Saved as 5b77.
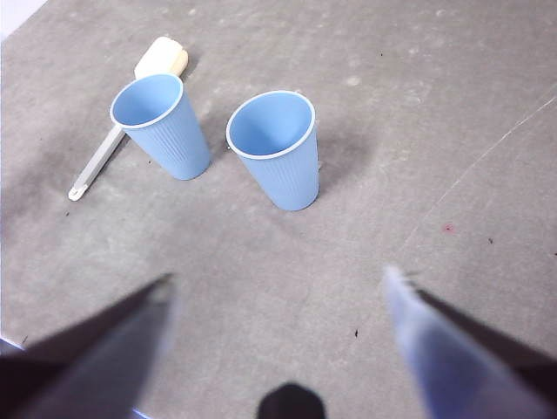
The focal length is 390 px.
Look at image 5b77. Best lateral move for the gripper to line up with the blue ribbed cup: left.
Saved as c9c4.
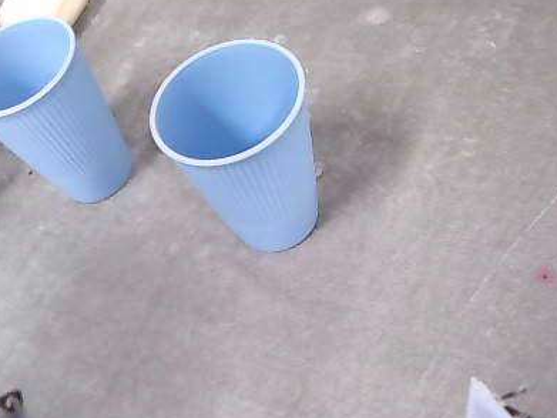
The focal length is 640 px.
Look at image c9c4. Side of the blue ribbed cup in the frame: left.
